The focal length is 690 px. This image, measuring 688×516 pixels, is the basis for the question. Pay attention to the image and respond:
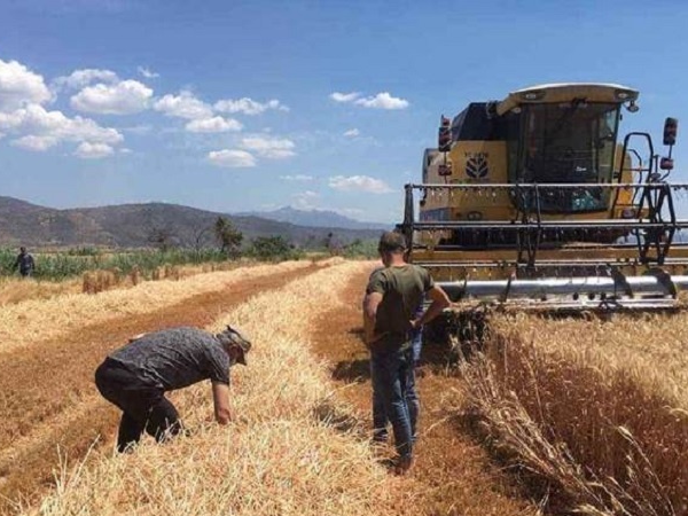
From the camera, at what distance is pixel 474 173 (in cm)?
1157

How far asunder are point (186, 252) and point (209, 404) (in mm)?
40863

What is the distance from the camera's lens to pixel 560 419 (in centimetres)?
496

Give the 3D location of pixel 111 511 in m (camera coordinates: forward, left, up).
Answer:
(3.60, 1.18, -1.29)

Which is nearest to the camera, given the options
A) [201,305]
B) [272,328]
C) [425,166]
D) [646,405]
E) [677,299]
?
[646,405]

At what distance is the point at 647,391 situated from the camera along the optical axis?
3721 millimetres

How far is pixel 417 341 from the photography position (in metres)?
5.53

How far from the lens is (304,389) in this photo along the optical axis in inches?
250

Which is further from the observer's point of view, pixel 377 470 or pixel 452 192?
pixel 452 192

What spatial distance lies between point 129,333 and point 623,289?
9.27 meters

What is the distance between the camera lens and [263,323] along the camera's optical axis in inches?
448

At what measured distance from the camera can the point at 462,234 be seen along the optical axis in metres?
10.6

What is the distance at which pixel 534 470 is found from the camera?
4.86m

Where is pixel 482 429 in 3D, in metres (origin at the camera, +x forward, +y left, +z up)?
(5.95, -1.20, -1.49)

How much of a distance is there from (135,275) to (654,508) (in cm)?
2323

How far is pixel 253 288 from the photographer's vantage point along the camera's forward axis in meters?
24.4

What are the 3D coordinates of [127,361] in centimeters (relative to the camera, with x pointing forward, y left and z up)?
(487, 149, -72)

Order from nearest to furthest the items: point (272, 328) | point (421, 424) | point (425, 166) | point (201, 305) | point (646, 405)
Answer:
point (646, 405)
point (421, 424)
point (272, 328)
point (425, 166)
point (201, 305)

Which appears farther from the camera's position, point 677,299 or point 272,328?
point 272,328

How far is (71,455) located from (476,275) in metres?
5.05

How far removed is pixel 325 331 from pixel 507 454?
23.5ft

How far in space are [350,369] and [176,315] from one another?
8.40 m

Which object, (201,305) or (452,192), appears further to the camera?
(201,305)
